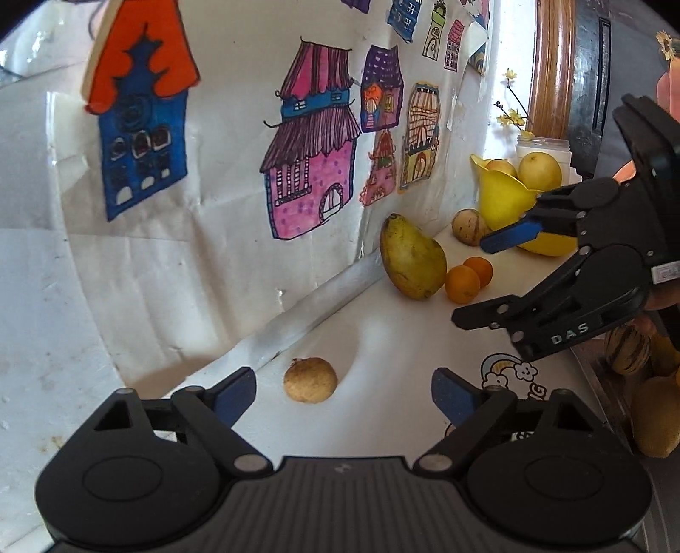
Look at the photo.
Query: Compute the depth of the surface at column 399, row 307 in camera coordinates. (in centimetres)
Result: Approximately 25.6 centimetres
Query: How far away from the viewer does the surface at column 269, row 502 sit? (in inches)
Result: Approximately 1.8 inches
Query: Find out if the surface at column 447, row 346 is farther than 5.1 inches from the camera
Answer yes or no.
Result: Yes
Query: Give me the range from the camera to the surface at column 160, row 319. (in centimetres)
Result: Approximately 11.7 centimetres
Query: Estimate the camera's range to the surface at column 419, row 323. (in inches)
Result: Approximately 9.5 inches
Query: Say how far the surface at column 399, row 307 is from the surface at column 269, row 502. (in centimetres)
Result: Approximately 22.0 centimetres
